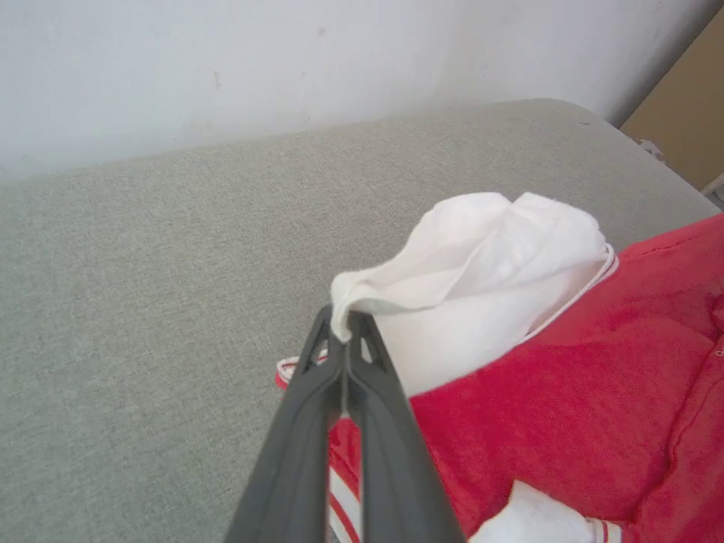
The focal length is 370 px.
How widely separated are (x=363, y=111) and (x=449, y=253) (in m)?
0.500

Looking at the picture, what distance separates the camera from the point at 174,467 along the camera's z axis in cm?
17.3

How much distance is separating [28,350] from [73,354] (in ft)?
0.080

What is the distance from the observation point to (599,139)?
42.7 centimetres

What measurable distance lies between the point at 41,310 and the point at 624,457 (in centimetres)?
34.8

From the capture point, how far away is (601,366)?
0.812ft

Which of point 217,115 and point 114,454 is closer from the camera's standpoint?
point 114,454

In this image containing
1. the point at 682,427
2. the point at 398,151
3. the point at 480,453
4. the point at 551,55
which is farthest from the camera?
the point at 551,55

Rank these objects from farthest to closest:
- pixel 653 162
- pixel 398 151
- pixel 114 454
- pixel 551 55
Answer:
pixel 551 55 → pixel 653 162 → pixel 398 151 → pixel 114 454

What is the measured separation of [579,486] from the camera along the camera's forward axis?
20.1cm

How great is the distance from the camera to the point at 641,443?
22.3 cm

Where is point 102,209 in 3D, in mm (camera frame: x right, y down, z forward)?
(-188, -45, 262)

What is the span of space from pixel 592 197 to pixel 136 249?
387 mm

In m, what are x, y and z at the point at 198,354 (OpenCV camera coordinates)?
(-0.090, 0.046, 0.206)

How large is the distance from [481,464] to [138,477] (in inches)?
6.55

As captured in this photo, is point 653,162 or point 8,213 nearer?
point 8,213

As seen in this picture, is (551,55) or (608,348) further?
(551,55)

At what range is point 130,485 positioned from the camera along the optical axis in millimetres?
165

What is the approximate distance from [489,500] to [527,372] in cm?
8.1

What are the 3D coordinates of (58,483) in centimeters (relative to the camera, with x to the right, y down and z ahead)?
(-13.6, 9.5, 16.1)

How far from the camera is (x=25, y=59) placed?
0.306 metres

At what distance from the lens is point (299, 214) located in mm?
281

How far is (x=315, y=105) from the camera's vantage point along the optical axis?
50.2 centimetres
